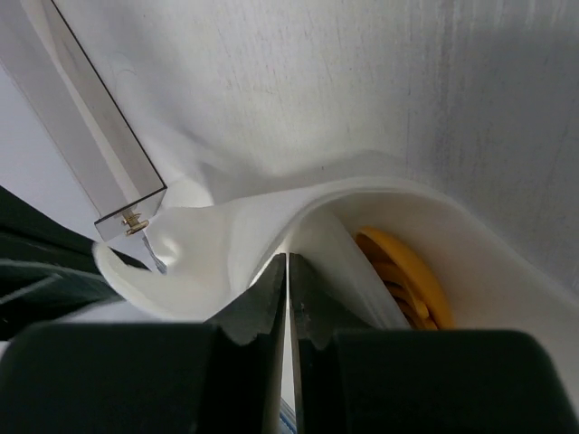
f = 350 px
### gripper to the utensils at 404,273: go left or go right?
right

